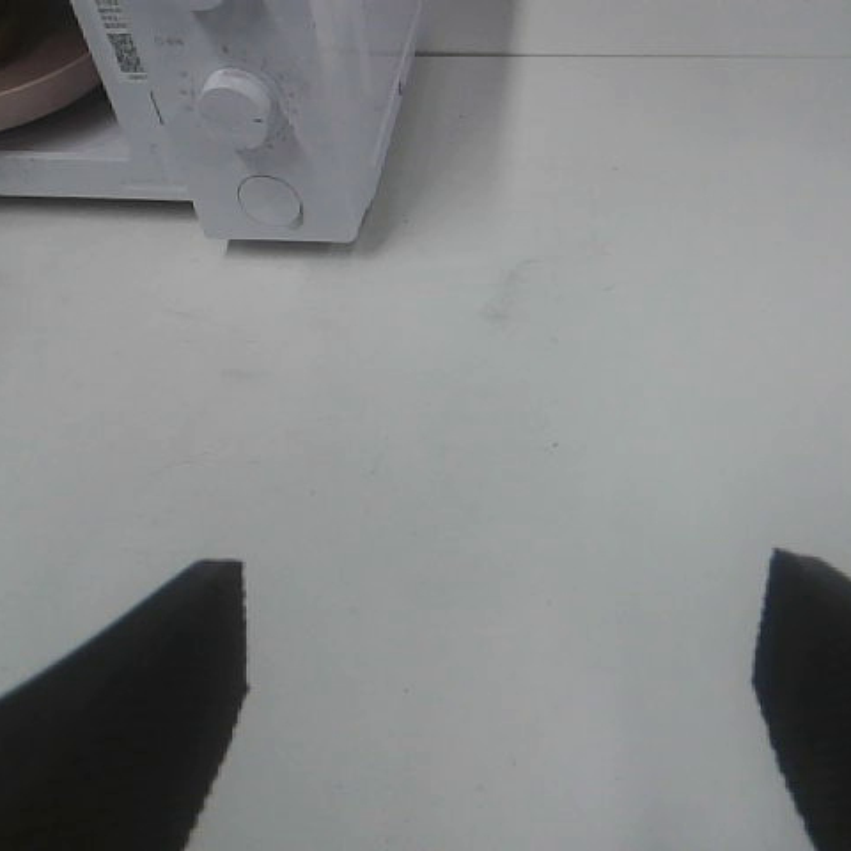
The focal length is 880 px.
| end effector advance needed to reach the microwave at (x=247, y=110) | 36.6 cm |
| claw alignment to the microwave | left: 11.9 cm; up: 4.4 cm |
